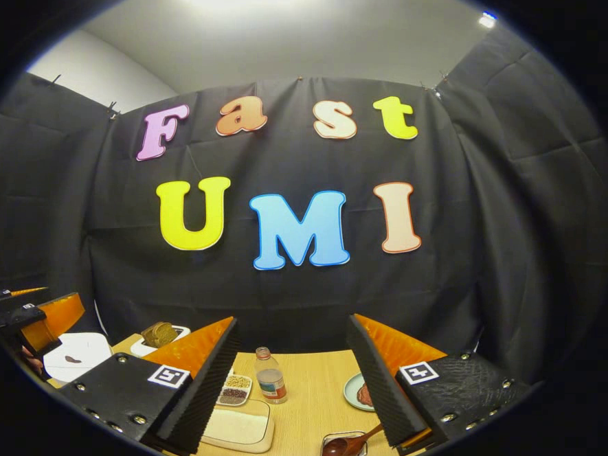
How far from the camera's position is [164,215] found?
2.441 feet

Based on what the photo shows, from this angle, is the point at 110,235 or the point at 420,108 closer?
the point at 110,235

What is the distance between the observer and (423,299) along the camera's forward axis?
2.455ft

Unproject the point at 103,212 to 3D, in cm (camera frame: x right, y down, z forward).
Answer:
(-86.4, -7.5, 66.1)

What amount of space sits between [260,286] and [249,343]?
11.00 inches

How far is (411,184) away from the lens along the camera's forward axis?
0.836 meters

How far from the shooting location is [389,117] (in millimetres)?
895

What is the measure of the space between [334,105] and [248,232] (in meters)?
0.763

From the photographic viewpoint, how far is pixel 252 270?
0.768 metres

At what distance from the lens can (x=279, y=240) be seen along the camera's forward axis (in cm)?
79.0

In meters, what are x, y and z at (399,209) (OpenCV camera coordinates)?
(0.378, -0.080, 0.817)

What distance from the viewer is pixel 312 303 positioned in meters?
0.763

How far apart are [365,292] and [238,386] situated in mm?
568

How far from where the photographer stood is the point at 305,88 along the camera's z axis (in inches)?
35.39

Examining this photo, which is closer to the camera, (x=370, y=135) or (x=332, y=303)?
(x=332, y=303)

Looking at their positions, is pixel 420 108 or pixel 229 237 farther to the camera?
pixel 420 108

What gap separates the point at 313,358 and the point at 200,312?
463 millimetres
